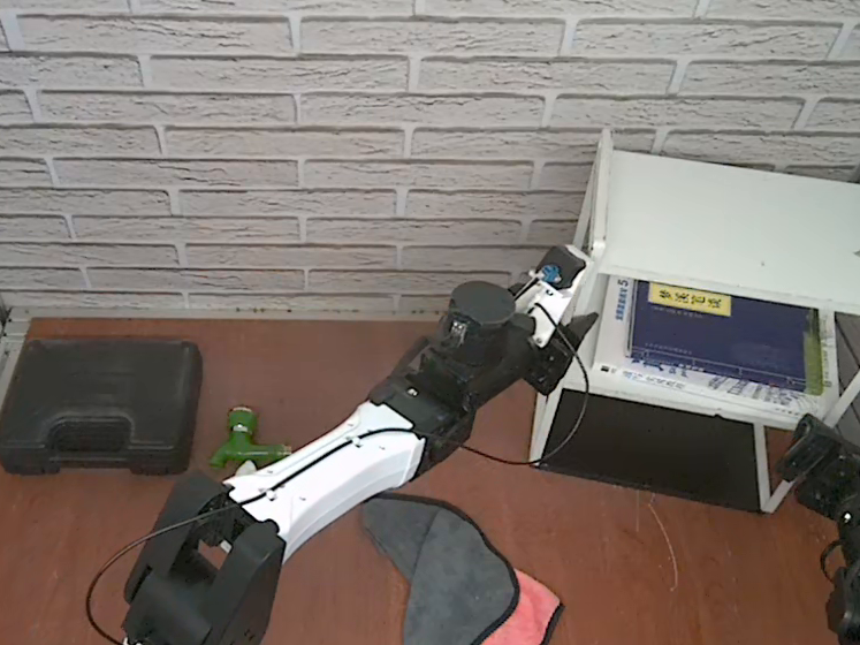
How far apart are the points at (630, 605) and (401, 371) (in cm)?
42.4
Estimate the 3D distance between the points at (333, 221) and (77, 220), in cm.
34.8
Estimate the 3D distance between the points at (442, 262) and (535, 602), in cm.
50.3
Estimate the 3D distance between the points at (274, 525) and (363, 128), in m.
0.62
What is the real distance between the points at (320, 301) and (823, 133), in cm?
69.0
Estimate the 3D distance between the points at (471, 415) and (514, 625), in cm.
31.7
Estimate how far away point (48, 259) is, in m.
1.20
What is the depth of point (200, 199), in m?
1.11
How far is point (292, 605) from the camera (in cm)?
94.6
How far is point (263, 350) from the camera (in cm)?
120.7
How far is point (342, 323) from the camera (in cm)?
125.1
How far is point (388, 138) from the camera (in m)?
1.04
